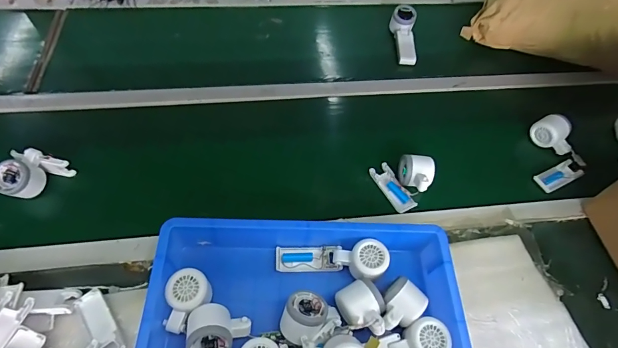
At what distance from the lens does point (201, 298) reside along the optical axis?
0.51 metres

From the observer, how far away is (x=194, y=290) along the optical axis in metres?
0.51

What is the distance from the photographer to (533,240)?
26.01 inches

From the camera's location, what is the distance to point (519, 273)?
0.62 metres

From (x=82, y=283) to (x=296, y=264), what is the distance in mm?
328

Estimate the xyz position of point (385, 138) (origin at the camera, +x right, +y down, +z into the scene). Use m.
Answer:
(0.168, -0.078, 0.813)

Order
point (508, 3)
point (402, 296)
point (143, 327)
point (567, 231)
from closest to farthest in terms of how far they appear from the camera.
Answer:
point (143, 327) < point (402, 296) < point (567, 231) < point (508, 3)

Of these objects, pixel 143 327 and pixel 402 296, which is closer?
pixel 143 327

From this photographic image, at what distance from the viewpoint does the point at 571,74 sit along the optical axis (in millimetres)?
931

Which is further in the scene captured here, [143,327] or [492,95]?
[492,95]

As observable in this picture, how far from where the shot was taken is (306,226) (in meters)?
0.56

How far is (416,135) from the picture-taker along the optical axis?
2.716 ft

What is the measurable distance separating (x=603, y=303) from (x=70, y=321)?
829mm

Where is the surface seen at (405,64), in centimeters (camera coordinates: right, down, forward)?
(23.3, -26.3, 89.0)

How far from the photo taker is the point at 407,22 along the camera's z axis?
0.93 meters

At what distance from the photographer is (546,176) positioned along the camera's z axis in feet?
2.38

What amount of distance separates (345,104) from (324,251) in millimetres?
362

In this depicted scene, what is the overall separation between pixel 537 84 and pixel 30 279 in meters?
1.09

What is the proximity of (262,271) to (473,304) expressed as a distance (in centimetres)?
33.8

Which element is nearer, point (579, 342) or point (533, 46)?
point (579, 342)

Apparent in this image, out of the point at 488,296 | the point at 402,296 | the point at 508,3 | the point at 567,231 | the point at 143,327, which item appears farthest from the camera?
the point at 508,3

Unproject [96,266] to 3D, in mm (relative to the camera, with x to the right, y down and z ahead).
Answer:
(-332, 145, 577)

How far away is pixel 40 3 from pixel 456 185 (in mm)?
1086
